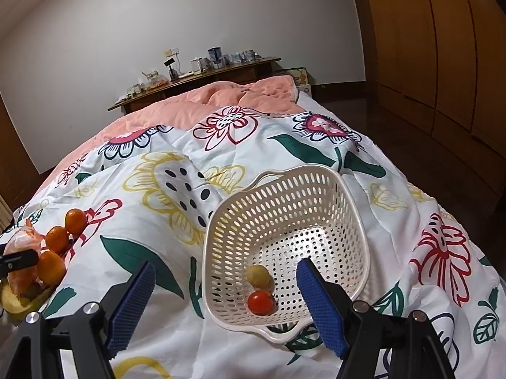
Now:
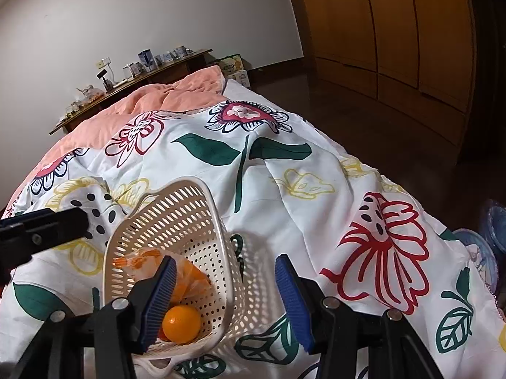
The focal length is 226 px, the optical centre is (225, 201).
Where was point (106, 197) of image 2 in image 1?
[199, 174]
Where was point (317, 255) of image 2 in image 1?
[399, 253]
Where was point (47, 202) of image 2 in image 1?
[137, 166]
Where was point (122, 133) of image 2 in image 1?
[210, 121]
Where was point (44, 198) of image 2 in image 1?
[128, 163]
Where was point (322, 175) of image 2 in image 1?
[397, 193]
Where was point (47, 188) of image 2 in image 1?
[124, 155]
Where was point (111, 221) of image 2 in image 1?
[203, 198]
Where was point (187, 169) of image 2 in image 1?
[287, 165]
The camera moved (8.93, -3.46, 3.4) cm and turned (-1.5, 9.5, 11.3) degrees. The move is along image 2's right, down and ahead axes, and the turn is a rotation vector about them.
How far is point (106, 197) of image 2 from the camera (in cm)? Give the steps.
Match in image 1: (199, 174)
Lens distortion: too large to triangulate
Depth ≈ 36.6 cm
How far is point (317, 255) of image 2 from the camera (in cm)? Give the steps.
Match in image 1: (399, 253)
Lens distortion: too large to triangulate
Depth ≈ 20.2 cm
